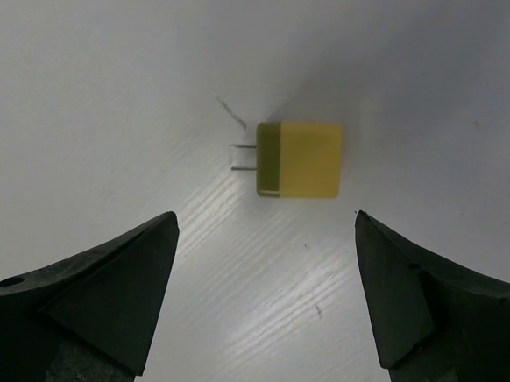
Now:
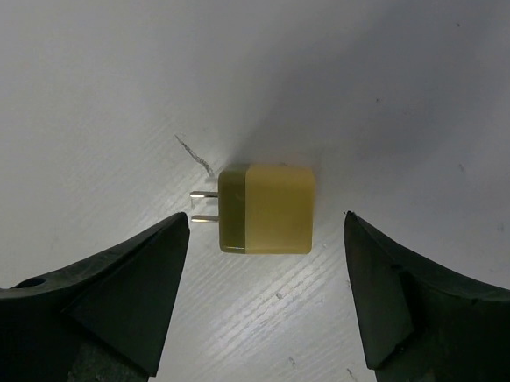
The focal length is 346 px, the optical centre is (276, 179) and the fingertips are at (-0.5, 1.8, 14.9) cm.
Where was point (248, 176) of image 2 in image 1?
[283, 130]
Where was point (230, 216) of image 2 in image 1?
[266, 165]
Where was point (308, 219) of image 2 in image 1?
[336, 168]
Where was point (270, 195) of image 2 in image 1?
[302, 145]
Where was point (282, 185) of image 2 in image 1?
[313, 135]
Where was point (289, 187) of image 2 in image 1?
[319, 137]
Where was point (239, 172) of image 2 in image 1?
[275, 126]
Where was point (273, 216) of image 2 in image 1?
[305, 163]
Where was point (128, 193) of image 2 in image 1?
[174, 149]
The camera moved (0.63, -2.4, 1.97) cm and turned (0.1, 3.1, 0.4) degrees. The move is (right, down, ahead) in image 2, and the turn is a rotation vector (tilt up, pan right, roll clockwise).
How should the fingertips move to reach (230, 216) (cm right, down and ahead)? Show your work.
Match in image 1: (266, 165)
Lens distortion: small
Corrected for the turn = (266, 165) rotated by (-0.1, -3.1, -0.4) degrees = (247, 166)
Parallax in y = 166 - 216 = -50 px
Pixels from centre = 166 - 179 = -13 px
Depth = (focal length × move down - pixels from centre × move ahead) / parallax = (346 × (-2.4) - (-13) × 1.97) / (-50) = (-830.4 - (-25.61)) / (-50) = -804.79 / (-50) = 16.1 cm
Right of the camera = (x - centre x) × depth / focal length = (230 - 276) × 16.1 / 346 = -2.1 cm
Down from the camera = (y - centre y) × depth / focal length = (216 - 179) × 16.1 / 346 = 1.7 cm
From the fingertips = (right, down, depth) - fingertips = (-2.1, 1.7, 16.1) - (-0.5, 1.8, 14.9) = (-1.6, -0.1, 1.2) cm
Between the fingers? maybe
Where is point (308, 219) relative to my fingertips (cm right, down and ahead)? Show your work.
Match in image 1: (336, 168)
Lens distortion: small
Corrected for the turn = (336, 168) rotated by (-0.1, -3.1, -0.4) degrees = (317, 168)
Parallax in y = 168 - 219 = -51 px
Pixels from centre = 168 - 179 = -11 px
Depth = (focal length × move down - pixels from centre × move ahead) / parallax = (346 × (-2.4) - (-11) × 1.97) / (-51) = (-830.4 - (-21.67)) / (-51) = -808.73 / (-51) = 15.9 cm
Right of the camera = (x - centre x) × depth / focal length = (308 - 276) × 15.9 / 346 = 1.5 cm
Down from the camera = (y - centre y) × depth / focal length = (219 - 179) × 15.9 / 346 = 1.8 cm
From the fingertips = (right, down, depth) - fingertips = (1.5, 1.8, 15.9) - (-0.5, 1.8, 14.9) = (2.0, 0.0, 1.0) cm
Between the fingers? maybe
